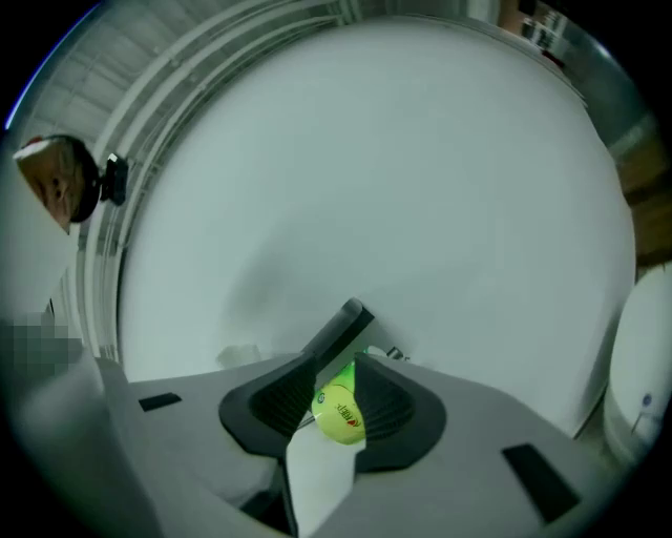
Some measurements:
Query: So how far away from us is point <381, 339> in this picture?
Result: 244 mm or so.
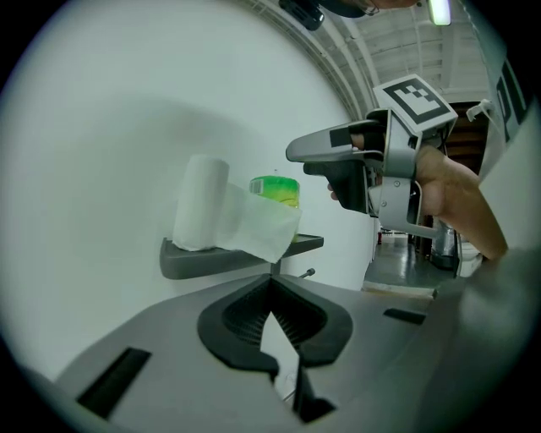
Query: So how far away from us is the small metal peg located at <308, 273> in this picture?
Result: 273 mm or so.
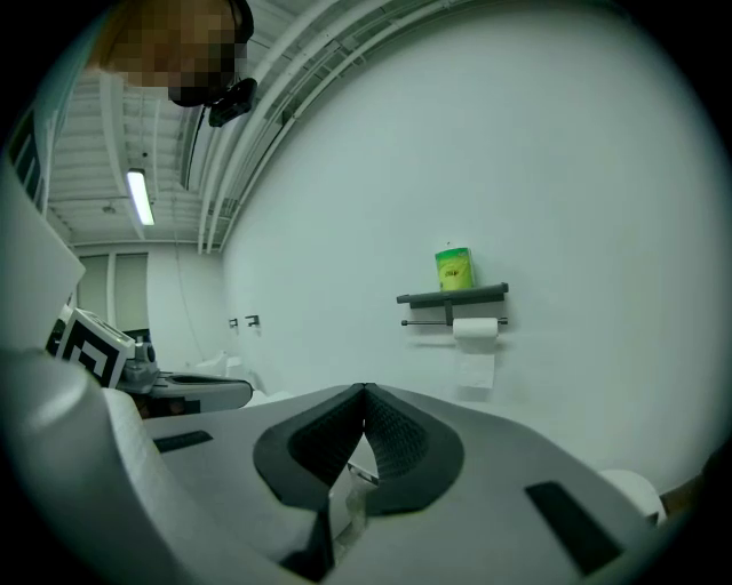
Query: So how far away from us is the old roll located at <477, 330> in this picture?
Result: 372 mm or so.
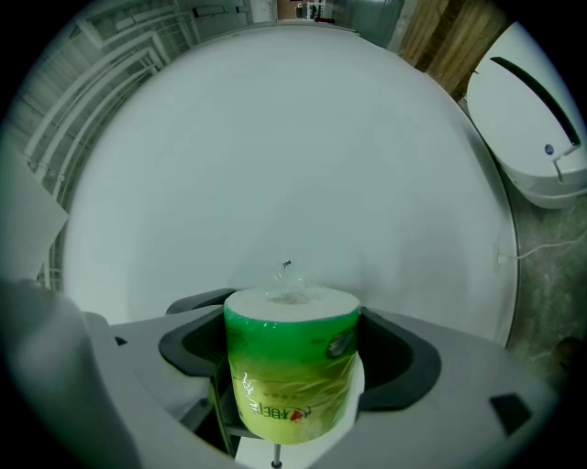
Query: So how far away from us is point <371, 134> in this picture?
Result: 197 mm or so.
